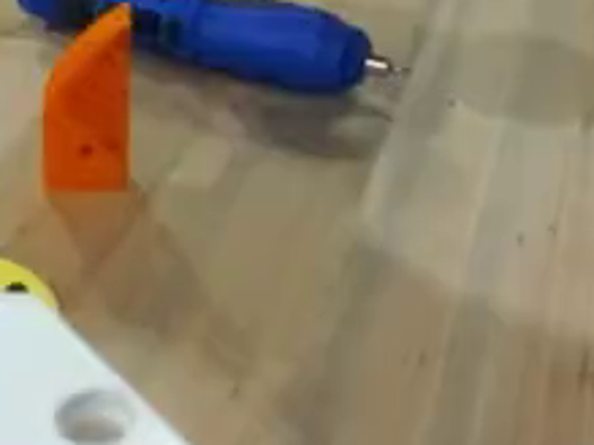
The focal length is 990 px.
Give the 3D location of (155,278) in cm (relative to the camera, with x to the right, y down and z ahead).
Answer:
(-6.0, 2.4, 42.0)

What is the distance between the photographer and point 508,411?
0.388m

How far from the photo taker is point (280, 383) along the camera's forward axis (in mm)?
383

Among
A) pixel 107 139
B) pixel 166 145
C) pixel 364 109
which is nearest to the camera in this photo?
pixel 107 139

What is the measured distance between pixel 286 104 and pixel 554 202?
0.490 ft

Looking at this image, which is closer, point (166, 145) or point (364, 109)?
point (166, 145)

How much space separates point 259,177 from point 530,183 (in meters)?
0.139

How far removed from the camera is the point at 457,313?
1.400ft

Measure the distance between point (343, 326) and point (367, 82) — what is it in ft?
0.668

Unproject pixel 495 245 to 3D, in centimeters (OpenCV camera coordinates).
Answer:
(9.1, 1.0, 46.7)

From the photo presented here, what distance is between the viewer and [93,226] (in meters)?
0.440

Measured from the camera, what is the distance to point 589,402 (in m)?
0.398

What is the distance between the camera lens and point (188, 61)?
551mm

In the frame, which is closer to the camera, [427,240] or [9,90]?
[427,240]

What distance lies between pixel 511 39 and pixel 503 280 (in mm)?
241

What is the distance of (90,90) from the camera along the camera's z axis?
43.0cm

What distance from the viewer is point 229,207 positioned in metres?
0.463

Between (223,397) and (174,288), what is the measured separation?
6.2 cm

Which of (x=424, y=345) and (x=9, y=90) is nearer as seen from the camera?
(x=424, y=345)

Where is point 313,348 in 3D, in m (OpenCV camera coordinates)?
(0.006, 0.050, 0.399)

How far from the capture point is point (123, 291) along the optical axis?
0.409 metres

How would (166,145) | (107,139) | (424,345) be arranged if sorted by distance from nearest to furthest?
(424,345), (107,139), (166,145)

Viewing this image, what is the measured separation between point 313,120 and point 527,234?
129 millimetres
